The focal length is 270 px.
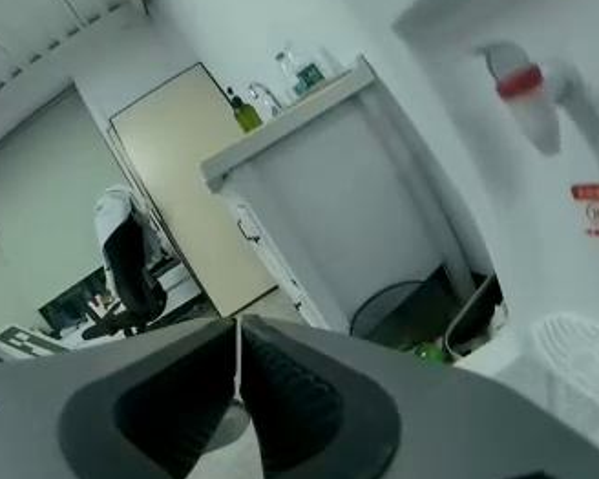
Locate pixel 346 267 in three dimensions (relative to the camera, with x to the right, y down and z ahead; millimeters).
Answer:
(115, 70, 703)

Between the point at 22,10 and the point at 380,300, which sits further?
the point at 22,10

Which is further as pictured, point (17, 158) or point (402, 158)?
point (17, 158)

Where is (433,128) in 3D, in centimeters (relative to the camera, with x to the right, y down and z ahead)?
(31.7, -23.8, 58.9)

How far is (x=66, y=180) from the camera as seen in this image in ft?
6.227

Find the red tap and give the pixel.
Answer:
[512, 79]

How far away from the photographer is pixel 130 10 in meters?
1.671

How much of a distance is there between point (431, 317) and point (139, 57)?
2631 millimetres

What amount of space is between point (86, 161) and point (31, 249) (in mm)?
1026

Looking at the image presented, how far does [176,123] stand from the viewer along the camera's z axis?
1724 mm

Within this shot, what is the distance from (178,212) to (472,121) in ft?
5.953

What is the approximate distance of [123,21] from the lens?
1.672 meters

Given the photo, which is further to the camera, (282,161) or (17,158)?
(17,158)

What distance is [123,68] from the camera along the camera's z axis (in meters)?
1.723

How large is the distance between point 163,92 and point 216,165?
1.719 m

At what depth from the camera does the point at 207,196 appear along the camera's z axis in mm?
1767

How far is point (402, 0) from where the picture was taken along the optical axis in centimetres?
13.4

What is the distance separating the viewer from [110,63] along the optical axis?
169.6cm
